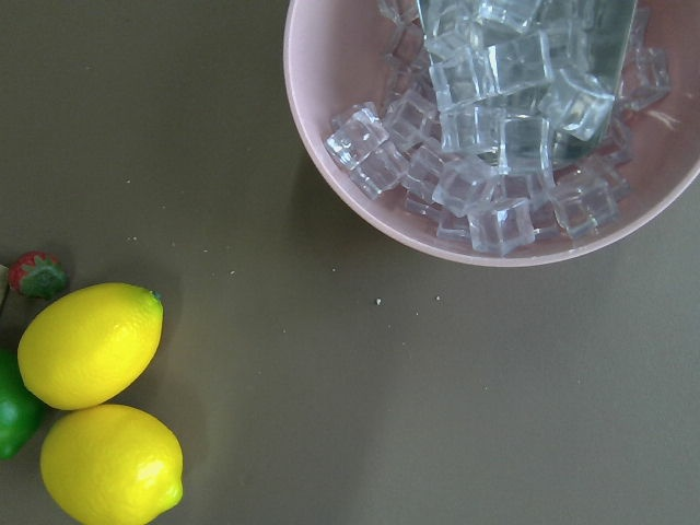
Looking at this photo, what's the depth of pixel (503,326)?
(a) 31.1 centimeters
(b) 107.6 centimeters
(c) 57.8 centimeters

(a) 31.1 centimeters

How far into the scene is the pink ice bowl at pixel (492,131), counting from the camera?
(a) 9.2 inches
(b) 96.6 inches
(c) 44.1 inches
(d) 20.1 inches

(a) 9.2 inches

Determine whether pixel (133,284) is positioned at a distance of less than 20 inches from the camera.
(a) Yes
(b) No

(a) Yes

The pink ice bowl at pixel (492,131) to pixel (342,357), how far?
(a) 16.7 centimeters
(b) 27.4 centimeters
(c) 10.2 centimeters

(a) 16.7 centimeters

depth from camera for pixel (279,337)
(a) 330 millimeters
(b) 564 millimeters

(a) 330 millimeters

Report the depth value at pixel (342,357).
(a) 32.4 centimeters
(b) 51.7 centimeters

(a) 32.4 centimeters

